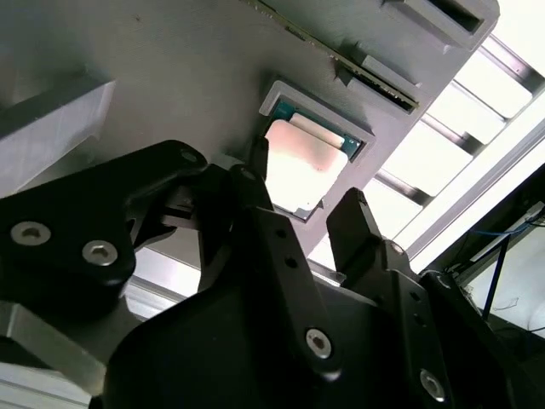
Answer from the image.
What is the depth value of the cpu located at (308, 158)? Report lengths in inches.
That's 6.6 in.
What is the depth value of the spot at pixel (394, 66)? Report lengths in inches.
That's 6.2 in.
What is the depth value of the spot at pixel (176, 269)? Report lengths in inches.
That's 9.4 in.
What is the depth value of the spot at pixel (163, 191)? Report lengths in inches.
That's 3.9 in.
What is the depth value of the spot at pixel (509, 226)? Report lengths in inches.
That's 37.2 in.
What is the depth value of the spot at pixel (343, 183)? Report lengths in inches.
That's 7.5 in.
